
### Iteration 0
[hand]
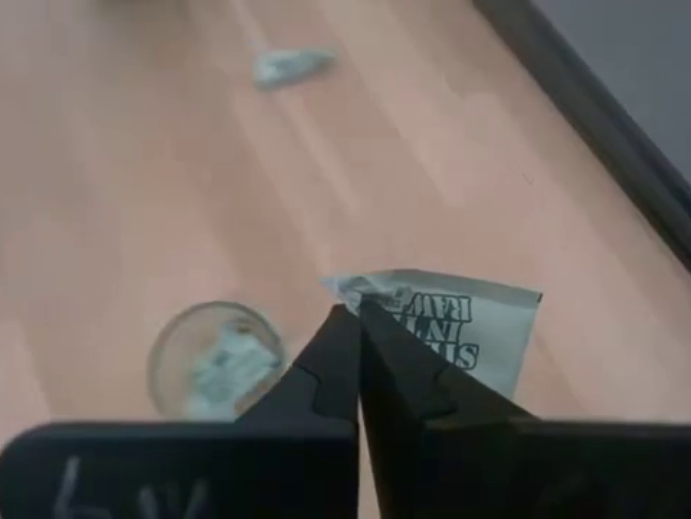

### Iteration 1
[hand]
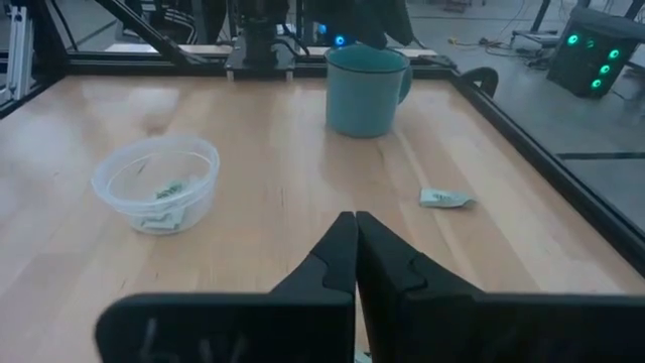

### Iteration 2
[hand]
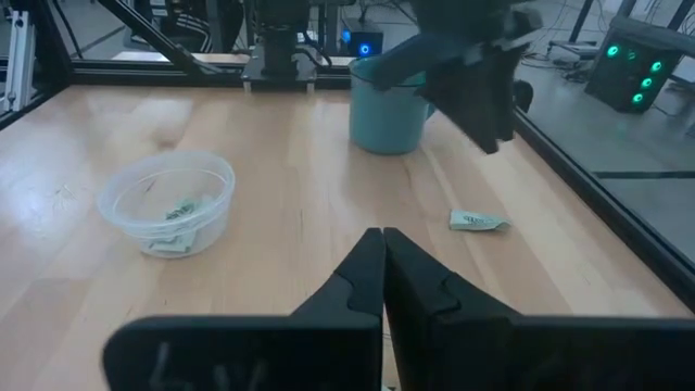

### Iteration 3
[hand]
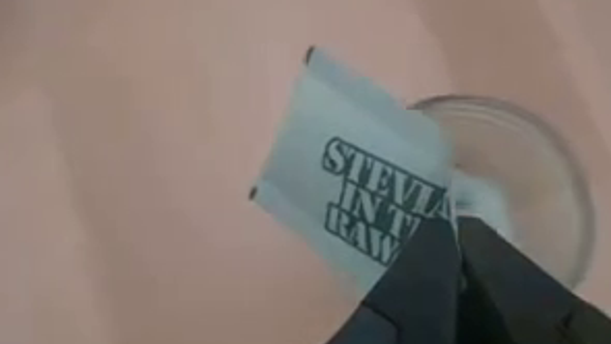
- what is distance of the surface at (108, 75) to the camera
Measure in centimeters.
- 24.7 cm
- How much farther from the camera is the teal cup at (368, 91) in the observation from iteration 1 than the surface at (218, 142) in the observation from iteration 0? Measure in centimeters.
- 8.7 cm
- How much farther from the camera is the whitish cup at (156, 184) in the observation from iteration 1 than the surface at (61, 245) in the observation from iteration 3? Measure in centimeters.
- 11.3 cm
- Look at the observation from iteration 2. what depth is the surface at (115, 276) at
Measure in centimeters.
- 28.3 cm
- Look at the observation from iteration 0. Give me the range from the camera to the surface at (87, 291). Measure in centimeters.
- 29.0 cm
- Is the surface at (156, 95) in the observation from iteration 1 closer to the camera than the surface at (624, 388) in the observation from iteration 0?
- No
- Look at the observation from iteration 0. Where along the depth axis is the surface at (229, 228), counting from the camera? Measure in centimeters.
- 30.3 cm
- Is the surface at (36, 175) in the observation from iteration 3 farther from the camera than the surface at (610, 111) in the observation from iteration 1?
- No
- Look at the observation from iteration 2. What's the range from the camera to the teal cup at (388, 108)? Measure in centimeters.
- 41.2 cm
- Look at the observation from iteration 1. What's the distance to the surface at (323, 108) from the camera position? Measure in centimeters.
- 51.9 cm
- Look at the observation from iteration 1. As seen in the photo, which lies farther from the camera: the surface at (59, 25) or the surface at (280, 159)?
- The surface at (59, 25)
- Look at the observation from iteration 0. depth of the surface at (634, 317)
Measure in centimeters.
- 28.9 cm
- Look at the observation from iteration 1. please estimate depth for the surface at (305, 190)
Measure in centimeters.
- 36.0 cm
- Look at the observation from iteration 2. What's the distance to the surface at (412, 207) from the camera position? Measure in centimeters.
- 37.4 cm
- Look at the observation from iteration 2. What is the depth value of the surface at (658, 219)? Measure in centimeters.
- 175.0 cm
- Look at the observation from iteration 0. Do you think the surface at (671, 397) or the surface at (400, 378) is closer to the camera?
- The surface at (400, 378)
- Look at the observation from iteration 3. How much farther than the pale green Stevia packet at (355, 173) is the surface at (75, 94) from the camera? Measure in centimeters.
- 13.8 cm
